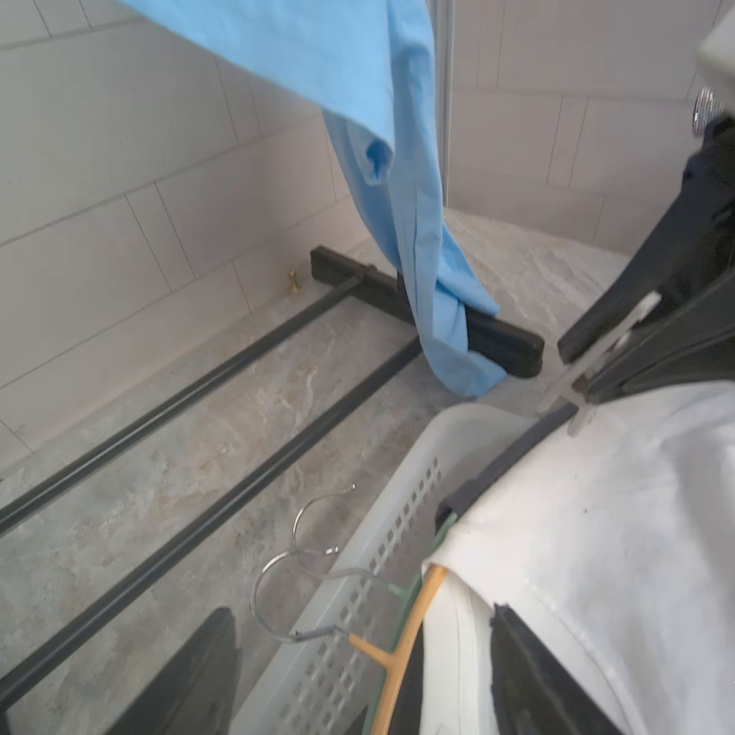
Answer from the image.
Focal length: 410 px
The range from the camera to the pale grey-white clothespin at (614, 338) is eighteen centimetres.
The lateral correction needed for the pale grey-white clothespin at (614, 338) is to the right.
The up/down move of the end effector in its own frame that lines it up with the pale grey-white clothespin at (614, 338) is two centimetres up.
